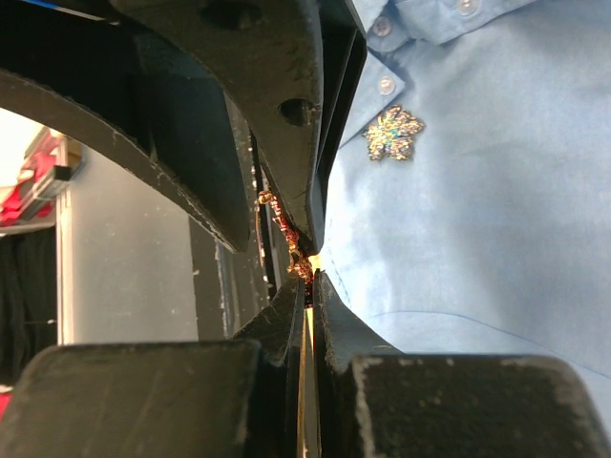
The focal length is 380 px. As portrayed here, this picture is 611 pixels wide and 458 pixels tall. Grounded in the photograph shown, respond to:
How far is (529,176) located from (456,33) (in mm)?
94

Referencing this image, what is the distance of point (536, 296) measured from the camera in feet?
0.652

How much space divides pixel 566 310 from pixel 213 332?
30.8 cm

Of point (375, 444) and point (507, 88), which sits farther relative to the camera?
point (507, 88)

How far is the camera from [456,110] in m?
0.230

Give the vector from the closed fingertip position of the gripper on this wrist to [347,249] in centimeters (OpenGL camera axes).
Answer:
(2.7, 0.7, -13.0)

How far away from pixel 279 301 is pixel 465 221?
0.510 ft

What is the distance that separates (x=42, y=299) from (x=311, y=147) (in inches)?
39.81

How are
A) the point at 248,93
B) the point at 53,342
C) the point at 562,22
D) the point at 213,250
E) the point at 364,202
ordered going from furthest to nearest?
the point at 53,342
the point at 213,250
the point at 364,202
the point at 562,22
the point at 248,93

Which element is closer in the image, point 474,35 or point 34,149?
point 474,35

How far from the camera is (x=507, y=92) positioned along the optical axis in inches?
8.22

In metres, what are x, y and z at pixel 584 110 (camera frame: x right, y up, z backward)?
(0.135, 0.062, -0.185)

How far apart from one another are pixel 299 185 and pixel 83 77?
5.7cm

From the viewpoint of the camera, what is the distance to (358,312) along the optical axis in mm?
273

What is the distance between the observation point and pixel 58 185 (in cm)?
70.1

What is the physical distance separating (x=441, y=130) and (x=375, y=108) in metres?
0.048

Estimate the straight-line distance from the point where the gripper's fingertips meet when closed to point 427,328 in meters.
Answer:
0.123

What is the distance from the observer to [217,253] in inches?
15.07

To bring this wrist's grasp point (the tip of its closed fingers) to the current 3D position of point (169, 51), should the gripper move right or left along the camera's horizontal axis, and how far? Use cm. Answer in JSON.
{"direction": "left", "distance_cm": 3.9}

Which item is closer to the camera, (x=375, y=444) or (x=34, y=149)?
(x=375, y=444)

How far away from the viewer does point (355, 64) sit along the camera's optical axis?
12.2 centimetres

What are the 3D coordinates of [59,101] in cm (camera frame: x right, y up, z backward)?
(-5.3, 2.8, -7.8)

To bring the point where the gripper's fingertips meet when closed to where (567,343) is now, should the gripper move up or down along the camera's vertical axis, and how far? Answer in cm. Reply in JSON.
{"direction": "down", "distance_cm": 3.7}

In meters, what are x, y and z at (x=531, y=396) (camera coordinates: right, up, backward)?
(0.018, -0.013, -0.031)

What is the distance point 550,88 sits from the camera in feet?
0.639

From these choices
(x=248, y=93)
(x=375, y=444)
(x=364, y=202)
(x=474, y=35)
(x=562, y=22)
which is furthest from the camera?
(x=364, y=202)

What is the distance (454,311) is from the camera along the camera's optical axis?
22.8 cm
